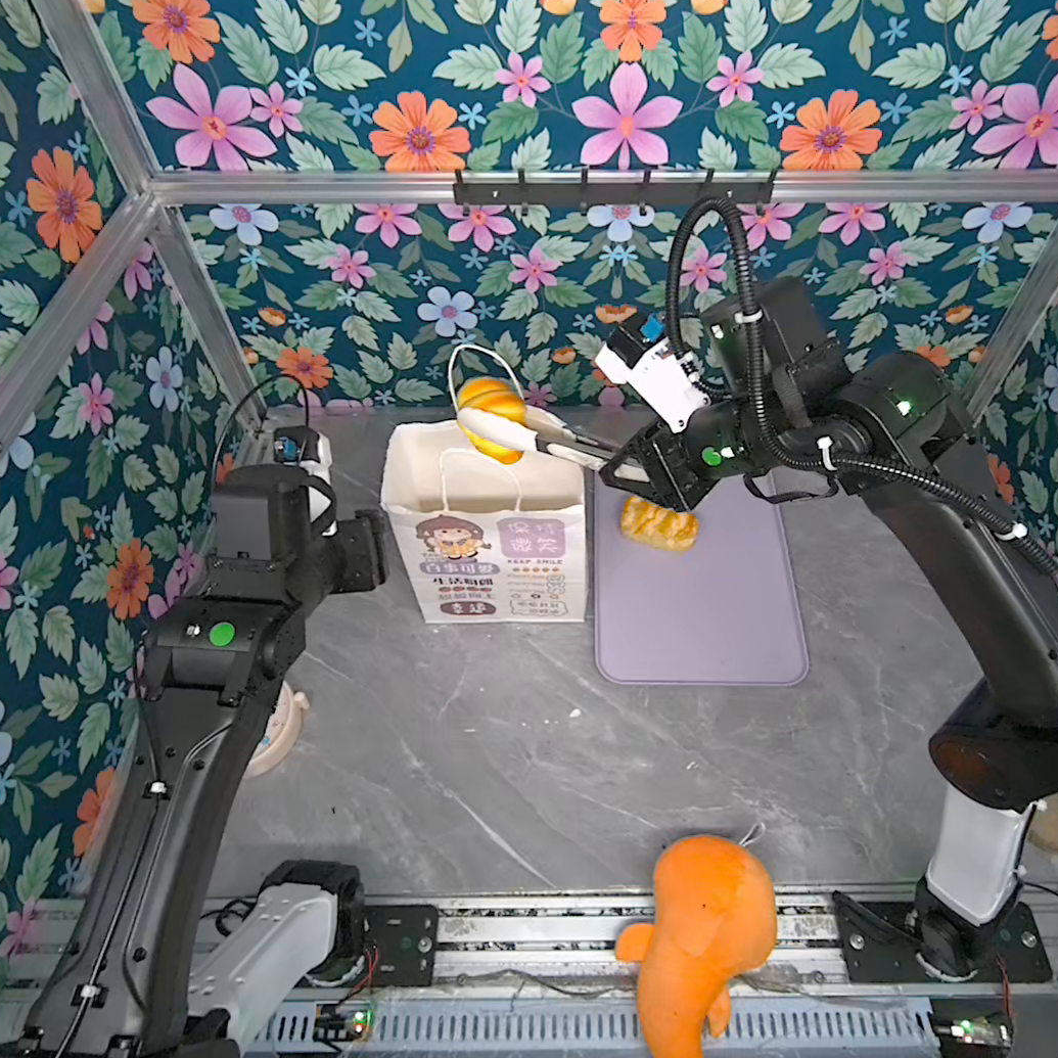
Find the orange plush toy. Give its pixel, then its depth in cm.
(716, 902), 69.9 cm
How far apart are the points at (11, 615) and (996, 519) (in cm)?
89.4
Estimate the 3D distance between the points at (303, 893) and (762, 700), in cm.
55.2
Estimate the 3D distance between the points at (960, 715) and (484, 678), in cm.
57.9
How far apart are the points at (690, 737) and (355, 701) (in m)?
0.41
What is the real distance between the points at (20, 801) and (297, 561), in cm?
49.1
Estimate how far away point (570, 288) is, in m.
1.08
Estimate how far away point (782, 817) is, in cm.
84.2
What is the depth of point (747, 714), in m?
0.91
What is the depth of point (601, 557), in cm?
104.0
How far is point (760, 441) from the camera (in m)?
0.52
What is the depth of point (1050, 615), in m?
0.45
